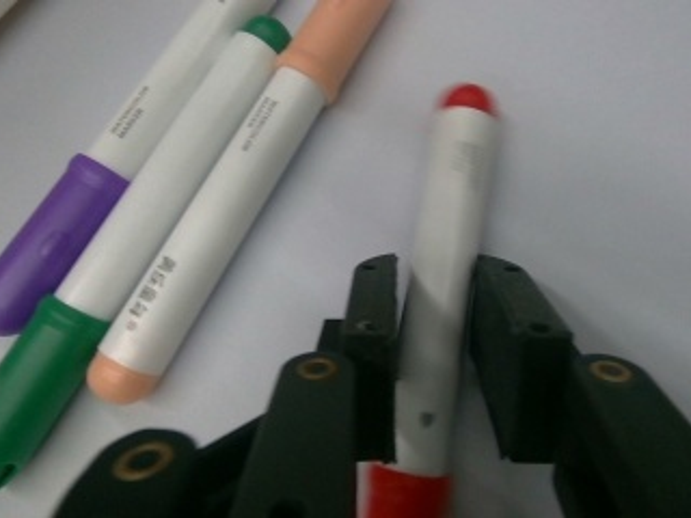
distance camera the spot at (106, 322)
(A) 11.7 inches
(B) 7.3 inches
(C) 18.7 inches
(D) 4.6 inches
D
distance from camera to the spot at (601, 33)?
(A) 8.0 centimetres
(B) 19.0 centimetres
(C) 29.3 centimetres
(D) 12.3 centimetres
D
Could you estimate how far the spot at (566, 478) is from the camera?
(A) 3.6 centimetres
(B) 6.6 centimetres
B
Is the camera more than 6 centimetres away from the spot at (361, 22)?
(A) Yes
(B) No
A
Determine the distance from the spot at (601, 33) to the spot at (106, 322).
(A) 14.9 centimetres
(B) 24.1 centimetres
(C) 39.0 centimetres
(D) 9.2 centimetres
A
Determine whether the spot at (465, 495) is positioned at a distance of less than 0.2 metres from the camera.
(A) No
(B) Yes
B
